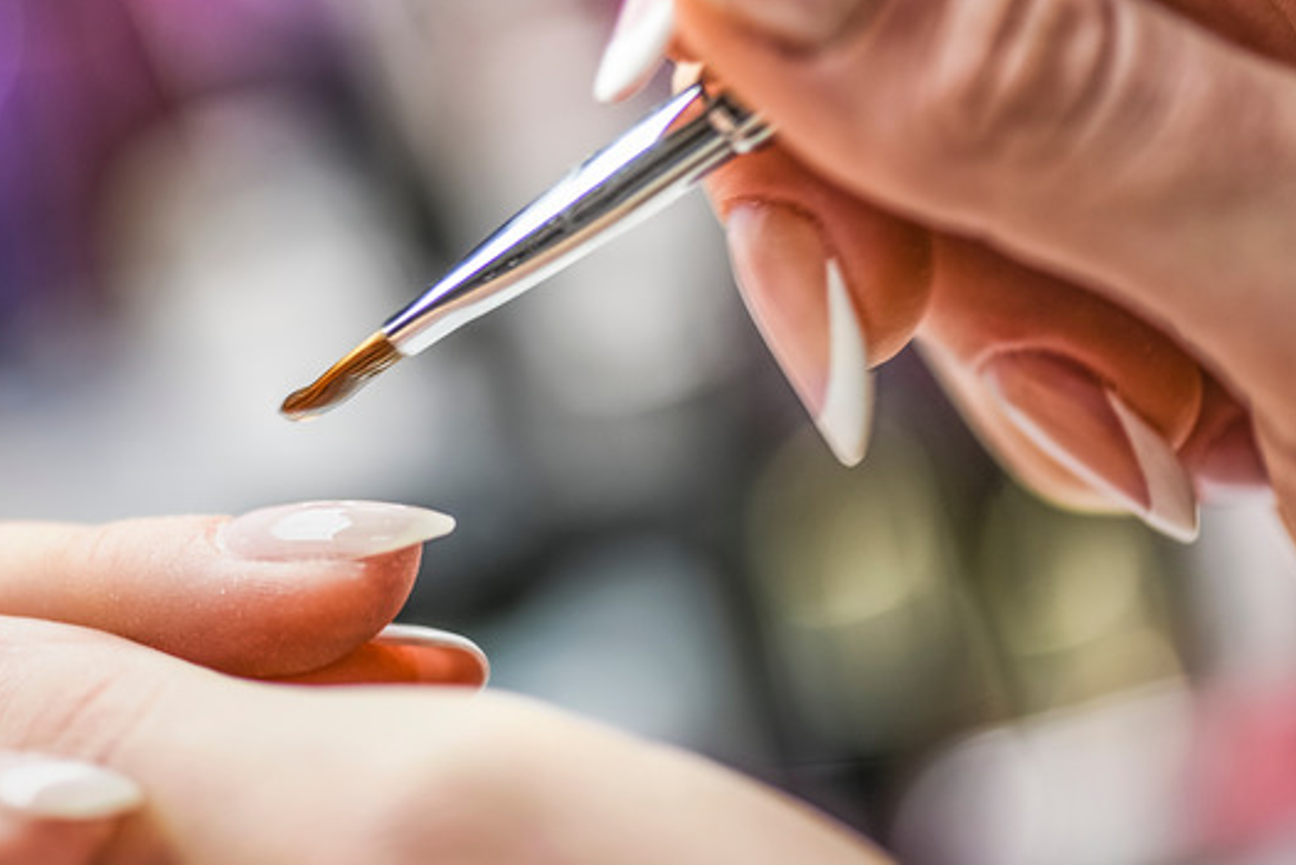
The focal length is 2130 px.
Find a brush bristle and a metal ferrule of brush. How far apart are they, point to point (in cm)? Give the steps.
Brush bristle: pixel (343, 378), depth ≈ 14.0 cm
Metal ferrule of brush: pixel (585, 213), depth ≈ 13.3 cm
Difference in the image plane ≈ 1.8 cm
Depth difference = 14.0 - 13.3 = 0.7 cm
Distance = sqrt(difference in the image plane^2 + depth difference^2) = sqrt(1.8^2 + 0.7^2) = 1.9 cm
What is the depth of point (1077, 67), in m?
0.12
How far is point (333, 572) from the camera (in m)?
0.13
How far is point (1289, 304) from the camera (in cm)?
12.0
